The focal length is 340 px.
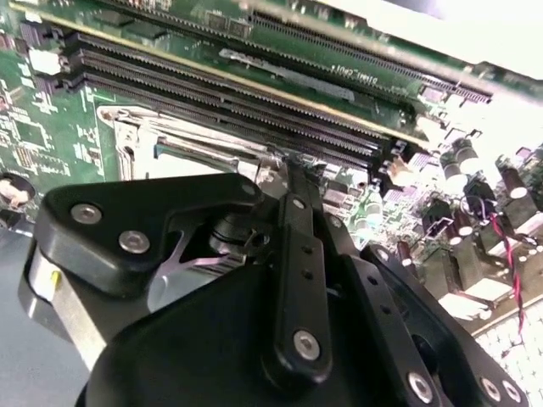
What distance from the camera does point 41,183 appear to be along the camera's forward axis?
0.205m

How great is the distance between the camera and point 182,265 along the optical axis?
0.099 metres

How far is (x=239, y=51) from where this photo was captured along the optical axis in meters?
0.122

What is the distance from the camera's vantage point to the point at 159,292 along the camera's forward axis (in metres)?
0.248

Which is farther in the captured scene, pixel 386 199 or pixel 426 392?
pixel 386 199

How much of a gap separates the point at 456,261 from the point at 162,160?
0.162 metres

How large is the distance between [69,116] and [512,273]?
0.698ft

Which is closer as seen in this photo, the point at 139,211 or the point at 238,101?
the point at 139,211

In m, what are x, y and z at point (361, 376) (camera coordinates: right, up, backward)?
(0.019, -0.036, -0.070)

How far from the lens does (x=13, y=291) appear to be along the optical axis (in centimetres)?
21.0

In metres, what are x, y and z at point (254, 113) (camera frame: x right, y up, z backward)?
(-0.007, 0.037, -0.142)

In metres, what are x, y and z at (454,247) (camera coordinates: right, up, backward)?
(0.100, -0.025, -0.182)

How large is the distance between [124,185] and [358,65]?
92 millimetres

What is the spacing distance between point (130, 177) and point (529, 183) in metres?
0.193

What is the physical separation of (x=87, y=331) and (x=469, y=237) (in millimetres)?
177

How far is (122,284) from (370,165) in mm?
114

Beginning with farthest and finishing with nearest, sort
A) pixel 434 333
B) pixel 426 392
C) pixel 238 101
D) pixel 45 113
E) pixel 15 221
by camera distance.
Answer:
pixel 15 221 > pixel 45 113 > pixel 238 101 > pixel 434 333 > pixel 426 392

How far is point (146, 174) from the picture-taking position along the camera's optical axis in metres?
0.176

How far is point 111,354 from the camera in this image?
0.177 feet

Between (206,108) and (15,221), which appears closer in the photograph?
(206,108)

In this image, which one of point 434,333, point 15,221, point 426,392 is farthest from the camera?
point 15,221

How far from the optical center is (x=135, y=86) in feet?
0.471

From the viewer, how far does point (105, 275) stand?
0.068 m
